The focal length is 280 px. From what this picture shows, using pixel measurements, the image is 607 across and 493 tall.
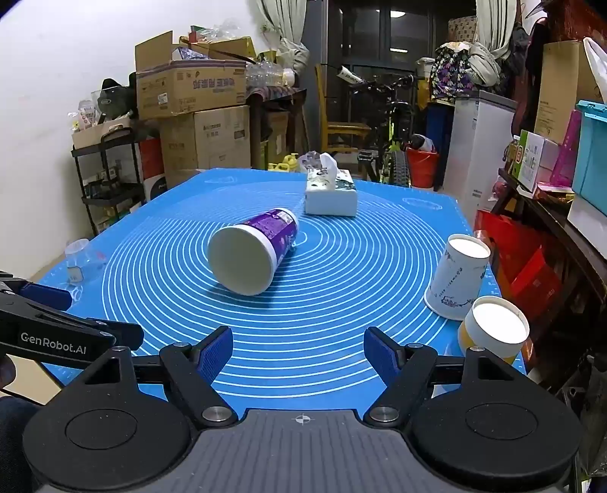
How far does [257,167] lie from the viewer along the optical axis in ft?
4.941

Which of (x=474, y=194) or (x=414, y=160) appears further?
(x=414, y=160)

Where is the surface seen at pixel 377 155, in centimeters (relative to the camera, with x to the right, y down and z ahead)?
(34.8, -52.8, 124.0)

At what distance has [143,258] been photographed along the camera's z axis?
1.227ft

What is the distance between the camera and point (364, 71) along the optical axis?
246.5 cm

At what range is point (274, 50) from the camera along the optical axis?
162.1 cm

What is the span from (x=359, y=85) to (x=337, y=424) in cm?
153.5

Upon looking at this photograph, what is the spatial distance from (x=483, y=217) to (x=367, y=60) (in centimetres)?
253.6

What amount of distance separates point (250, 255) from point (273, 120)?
156.2cm

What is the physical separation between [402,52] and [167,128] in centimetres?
268.3

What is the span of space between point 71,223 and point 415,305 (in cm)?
152.0

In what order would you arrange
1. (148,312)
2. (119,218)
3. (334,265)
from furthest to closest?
(119,218) > (334,265) > (148,312)

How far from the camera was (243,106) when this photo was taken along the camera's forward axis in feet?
3.915

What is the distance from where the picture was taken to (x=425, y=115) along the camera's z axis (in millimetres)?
1953

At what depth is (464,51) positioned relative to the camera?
4.238 feet

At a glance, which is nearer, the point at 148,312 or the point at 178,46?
the point at 148,312

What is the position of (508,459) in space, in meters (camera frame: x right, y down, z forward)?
(0.040, 0.038, 0.035)

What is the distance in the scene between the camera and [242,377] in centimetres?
22.3

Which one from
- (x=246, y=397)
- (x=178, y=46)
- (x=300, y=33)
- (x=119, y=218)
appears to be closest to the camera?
(x=246, y=397)

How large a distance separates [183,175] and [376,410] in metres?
1.270

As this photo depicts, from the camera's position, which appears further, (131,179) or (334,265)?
(131,179)

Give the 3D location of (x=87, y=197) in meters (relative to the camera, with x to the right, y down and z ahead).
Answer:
(-1.029, -0.333, 1.032)

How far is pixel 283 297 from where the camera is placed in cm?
31.4
